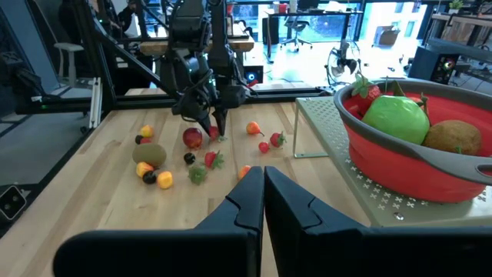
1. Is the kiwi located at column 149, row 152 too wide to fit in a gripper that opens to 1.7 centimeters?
yes
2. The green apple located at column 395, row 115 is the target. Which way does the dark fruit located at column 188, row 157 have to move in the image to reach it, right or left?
right
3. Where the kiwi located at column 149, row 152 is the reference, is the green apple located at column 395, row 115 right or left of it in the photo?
right
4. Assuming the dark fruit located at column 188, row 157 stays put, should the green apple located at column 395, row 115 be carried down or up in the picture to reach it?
down
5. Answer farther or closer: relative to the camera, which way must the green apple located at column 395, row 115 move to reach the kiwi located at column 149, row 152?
farther
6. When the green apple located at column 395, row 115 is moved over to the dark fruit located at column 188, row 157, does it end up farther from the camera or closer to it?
farther
